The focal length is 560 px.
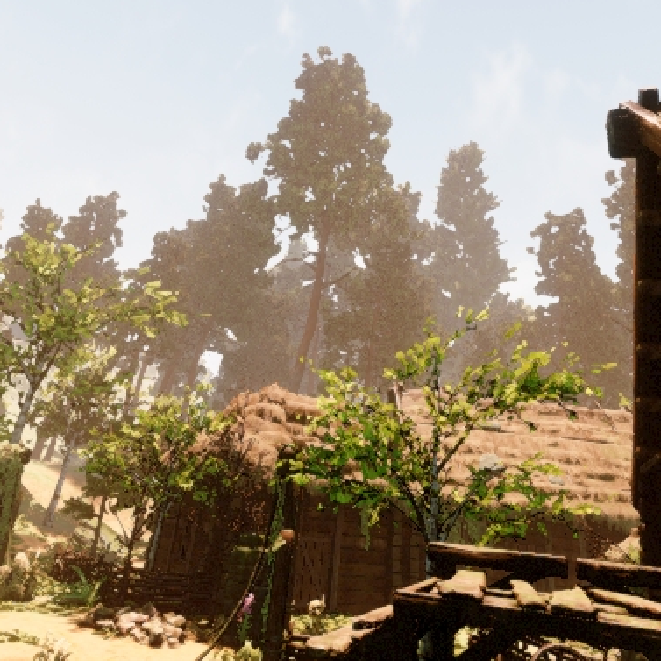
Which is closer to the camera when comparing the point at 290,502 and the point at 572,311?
the point at 290,502

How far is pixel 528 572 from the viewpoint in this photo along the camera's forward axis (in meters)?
5.01

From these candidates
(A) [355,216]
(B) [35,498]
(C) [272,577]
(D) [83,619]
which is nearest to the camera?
(C) [272,577]

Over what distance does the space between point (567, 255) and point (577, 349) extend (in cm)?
1120

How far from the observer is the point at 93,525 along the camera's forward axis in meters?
32.4

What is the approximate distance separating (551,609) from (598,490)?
779 inches

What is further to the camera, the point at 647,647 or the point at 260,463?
the point at 260,463

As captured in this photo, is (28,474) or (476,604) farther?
(28,474)

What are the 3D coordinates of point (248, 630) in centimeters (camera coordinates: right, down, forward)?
(-171, 609, 1289)

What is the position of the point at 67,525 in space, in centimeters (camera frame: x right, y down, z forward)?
(-1794, 1280, 4105)

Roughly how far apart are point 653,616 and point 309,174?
59635 mm

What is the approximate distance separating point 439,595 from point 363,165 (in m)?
58.5

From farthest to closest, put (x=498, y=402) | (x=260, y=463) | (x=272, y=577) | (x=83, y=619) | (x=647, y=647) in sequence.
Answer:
1. (x=260, y=463)
2. (x=83, y=619)
3. (x=272, y=577)
4. (x=498, y=402)
5. (x=647, y=647)

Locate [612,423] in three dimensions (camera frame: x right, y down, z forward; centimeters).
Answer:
(1206, 373, 2478)

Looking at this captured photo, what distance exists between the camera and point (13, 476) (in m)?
18.9

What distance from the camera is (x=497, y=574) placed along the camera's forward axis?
2020cm

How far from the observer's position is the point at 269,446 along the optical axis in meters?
17.5

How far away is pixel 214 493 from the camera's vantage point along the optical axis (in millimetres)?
15299

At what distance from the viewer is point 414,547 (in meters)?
20.1

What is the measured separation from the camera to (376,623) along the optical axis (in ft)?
13.0

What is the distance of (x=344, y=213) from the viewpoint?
59.7 metres

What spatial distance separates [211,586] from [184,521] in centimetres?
415

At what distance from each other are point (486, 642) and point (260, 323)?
215 feet
